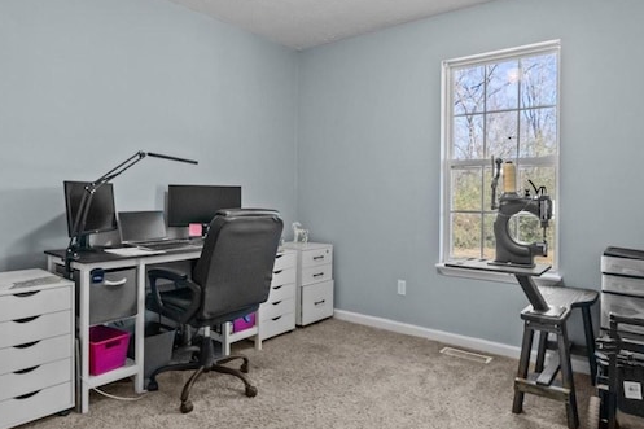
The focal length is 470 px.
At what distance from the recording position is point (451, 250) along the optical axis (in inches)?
145

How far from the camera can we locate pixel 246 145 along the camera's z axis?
4.07m

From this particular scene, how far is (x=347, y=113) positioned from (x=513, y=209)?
217 cm

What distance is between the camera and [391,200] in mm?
3920

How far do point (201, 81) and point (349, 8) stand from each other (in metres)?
1.28

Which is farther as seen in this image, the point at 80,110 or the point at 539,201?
the point at 80,110

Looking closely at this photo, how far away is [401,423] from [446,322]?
1.39 meters

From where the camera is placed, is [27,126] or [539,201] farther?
[27,126]

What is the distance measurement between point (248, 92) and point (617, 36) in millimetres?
2759

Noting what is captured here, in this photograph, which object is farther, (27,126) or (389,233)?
(389,233)

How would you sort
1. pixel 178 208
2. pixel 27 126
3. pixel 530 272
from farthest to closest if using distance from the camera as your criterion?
pixel 178 208
pixel 27 126
pixel 530 272

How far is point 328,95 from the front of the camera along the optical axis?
430 centimetres

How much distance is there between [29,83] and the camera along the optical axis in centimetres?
277

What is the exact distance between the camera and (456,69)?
11.9 ft

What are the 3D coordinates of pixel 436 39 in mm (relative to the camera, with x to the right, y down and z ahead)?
(898, -1376, 3630)

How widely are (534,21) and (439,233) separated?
5.42 feet

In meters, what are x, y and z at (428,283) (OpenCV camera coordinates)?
(0.85, 0.55, 3.73)

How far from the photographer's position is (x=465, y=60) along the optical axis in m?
3.50

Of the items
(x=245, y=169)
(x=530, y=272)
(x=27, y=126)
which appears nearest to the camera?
(x=530, y=272)

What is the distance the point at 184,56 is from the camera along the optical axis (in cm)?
357

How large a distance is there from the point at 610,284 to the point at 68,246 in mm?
3169

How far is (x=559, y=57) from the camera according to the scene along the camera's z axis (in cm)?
308

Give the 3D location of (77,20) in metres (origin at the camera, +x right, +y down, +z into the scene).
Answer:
(-1.54, -1.23, 2.97)
